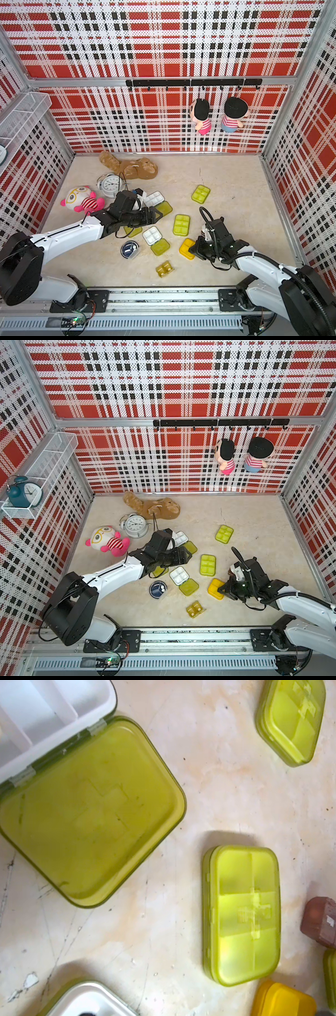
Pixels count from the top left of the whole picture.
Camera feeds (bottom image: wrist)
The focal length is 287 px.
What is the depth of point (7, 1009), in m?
0.14
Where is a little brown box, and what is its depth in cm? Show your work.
Pixel: (326, 924)
Opposite edges: (321, 944), (333, 899)
Span in the image = sqrt((333 - 321)**2 + (944 - 899)**2) = 47 px
True span ~ 4.4 cm
Distance from the camera = focal length * true span / span in the image = 287 * 4.4 / 47 = 26.9 cm
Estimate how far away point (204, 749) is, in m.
0.22
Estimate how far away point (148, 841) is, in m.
0.19
